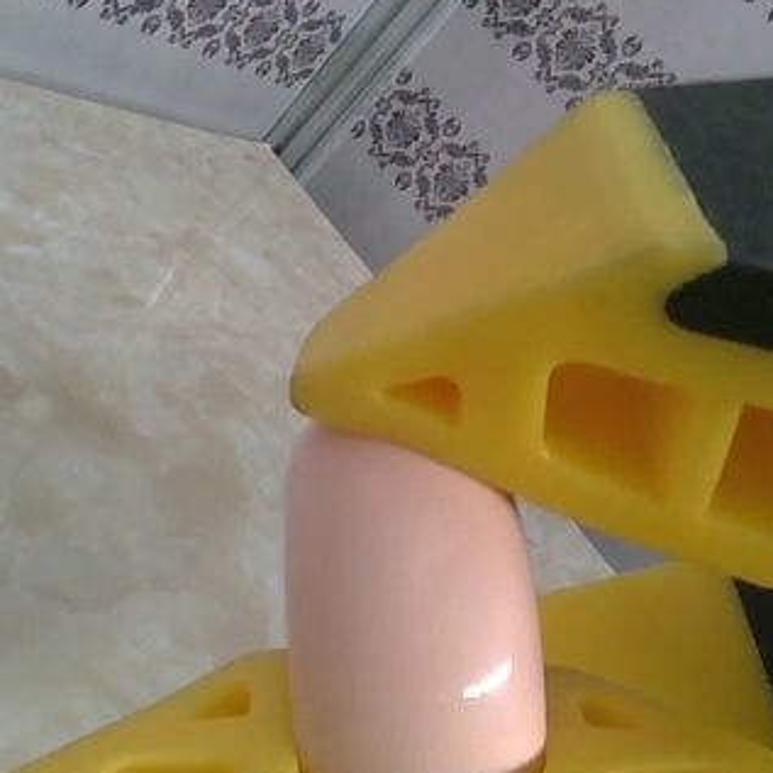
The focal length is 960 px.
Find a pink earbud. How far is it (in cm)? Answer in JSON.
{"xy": [415, 652], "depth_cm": 6.9}
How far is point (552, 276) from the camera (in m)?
0.066
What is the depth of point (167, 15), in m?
0.600
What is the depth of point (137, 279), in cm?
46.1
